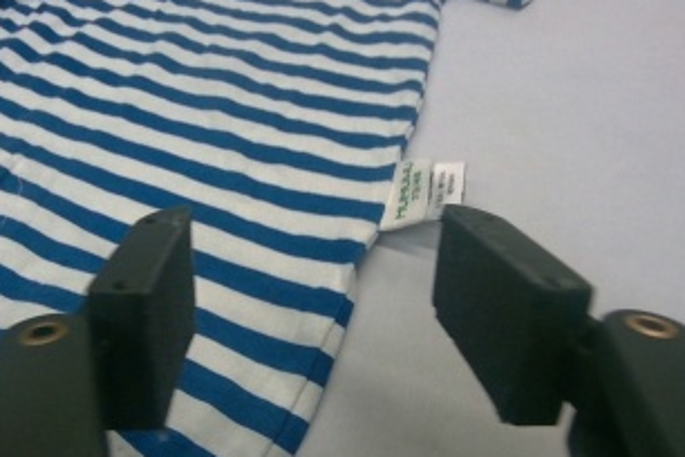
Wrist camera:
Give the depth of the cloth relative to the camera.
Depth: 215 mm.
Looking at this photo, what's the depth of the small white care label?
Close to 162 mm.
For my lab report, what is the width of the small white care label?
Around 23 mm, I'd say.
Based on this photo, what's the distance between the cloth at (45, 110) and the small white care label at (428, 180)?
Around 167 mm, point to point.
